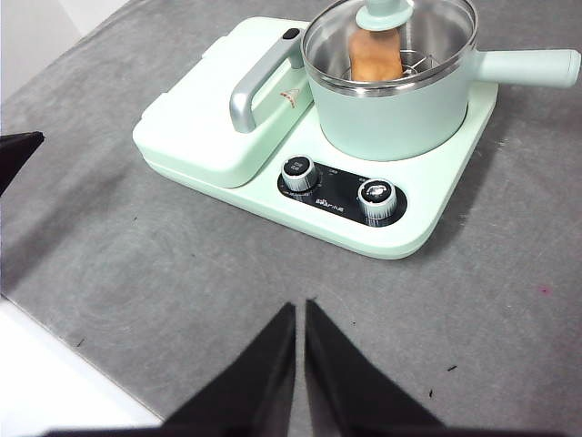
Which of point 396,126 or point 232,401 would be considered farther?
point 396,126

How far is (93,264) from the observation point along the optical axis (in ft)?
1.607

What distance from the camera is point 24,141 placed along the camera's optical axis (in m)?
0.441

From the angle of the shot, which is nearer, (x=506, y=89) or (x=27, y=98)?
(x=506, y=89)

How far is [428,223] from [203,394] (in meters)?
0.309

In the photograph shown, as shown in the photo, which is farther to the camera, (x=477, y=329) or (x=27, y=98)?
(x=27, y=98)

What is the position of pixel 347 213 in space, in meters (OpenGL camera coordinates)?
(0.046, 0.003, -0.378)

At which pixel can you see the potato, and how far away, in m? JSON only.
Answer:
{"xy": [375, 55], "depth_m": 0.373}

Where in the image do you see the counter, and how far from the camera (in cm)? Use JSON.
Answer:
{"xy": [136, 256], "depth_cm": 48.2}

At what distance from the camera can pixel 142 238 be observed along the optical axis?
0.496m

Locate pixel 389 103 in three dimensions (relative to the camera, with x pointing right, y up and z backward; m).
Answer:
(0.077, 0.096, -0.346)

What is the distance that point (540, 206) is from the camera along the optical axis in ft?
1.312

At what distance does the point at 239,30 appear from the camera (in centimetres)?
56.0

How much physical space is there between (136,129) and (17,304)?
0.811 ft

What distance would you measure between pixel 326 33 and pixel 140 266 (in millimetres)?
322

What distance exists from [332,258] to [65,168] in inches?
17.44

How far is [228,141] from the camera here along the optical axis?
42.7 cm

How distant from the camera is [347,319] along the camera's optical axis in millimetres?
377

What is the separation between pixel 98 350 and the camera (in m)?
0.419

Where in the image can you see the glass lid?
(390, 37)
